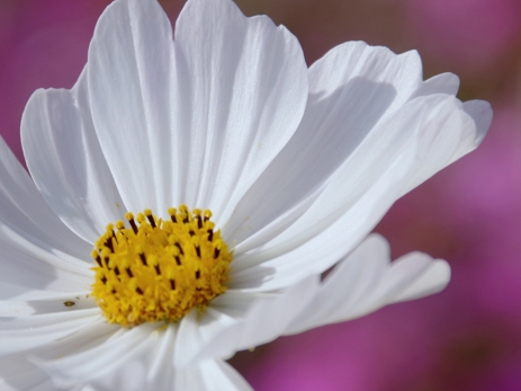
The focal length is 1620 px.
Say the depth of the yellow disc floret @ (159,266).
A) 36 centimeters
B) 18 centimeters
B)
